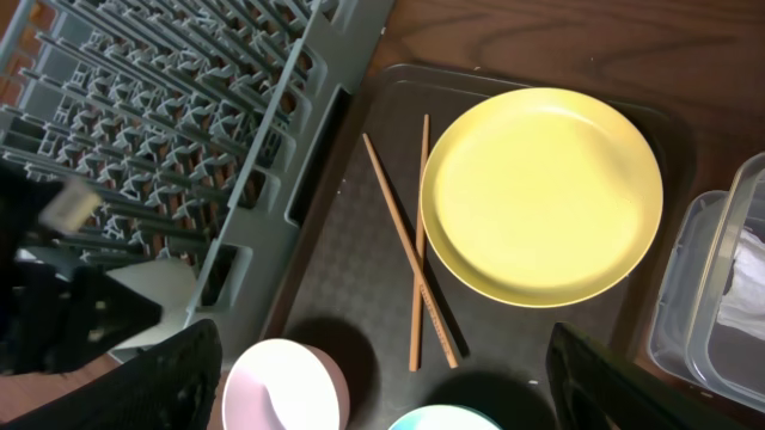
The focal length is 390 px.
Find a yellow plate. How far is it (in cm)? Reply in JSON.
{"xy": [540, 192], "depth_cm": 33.2}
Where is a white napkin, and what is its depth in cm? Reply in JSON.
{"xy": [742, 305], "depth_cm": 26.0}
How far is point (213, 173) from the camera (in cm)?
45.2
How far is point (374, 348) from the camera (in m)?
0.358
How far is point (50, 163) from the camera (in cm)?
55.8
